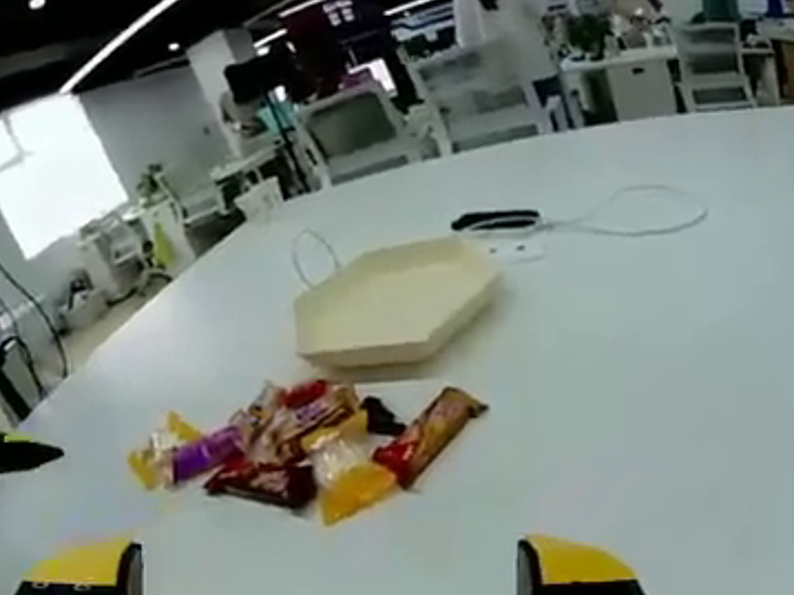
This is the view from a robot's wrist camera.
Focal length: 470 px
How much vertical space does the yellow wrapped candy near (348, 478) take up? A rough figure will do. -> 2 cm
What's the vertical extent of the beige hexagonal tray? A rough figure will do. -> 3 cm
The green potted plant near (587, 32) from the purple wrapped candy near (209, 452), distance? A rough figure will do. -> 322 cm
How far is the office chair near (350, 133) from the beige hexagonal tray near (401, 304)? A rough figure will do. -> 171 cm
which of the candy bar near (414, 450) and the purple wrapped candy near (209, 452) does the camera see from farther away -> the purple wrapped candy
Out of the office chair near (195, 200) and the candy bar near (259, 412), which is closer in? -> the candy bar
